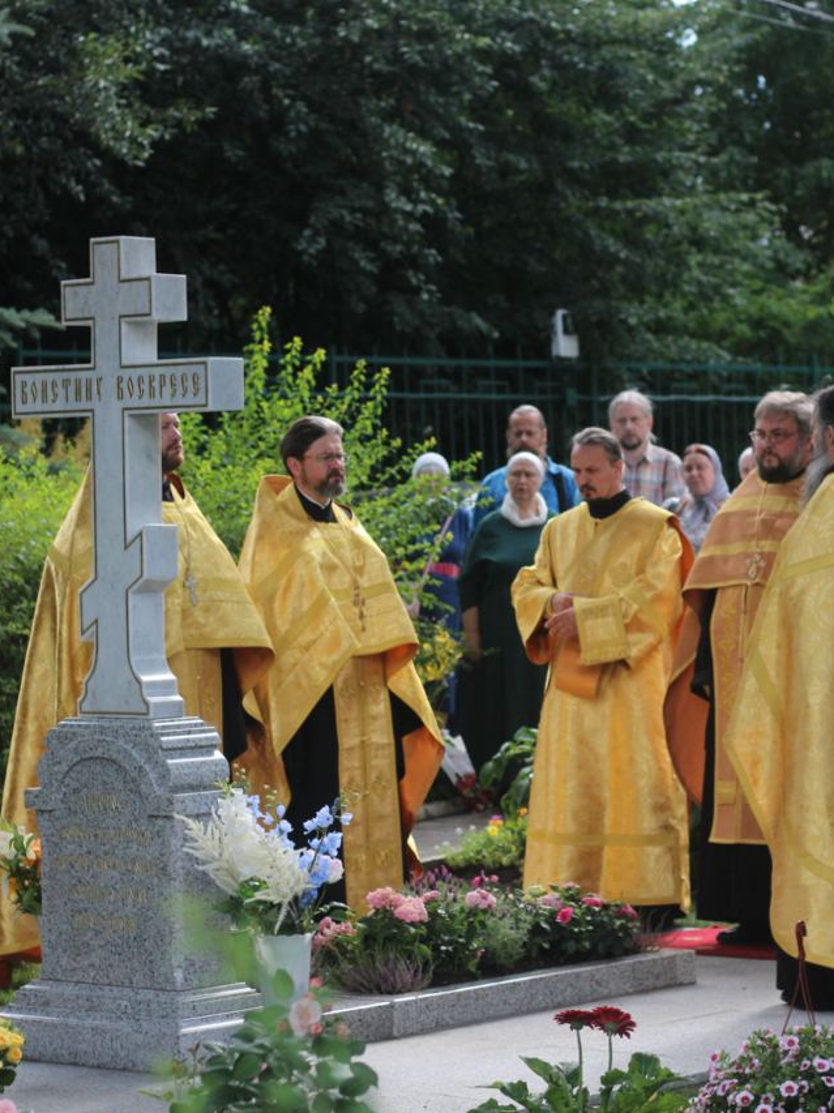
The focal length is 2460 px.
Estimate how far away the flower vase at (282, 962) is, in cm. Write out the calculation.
Endpoints: (285, 934), (285, 1002)
Physical size ≈ 19.9 cm
Apparent size = 1002 − 934 = 68 px
Distance = focal length × physical size / apparent size = 2460 × 19.9 / 68 = 719.9 cm
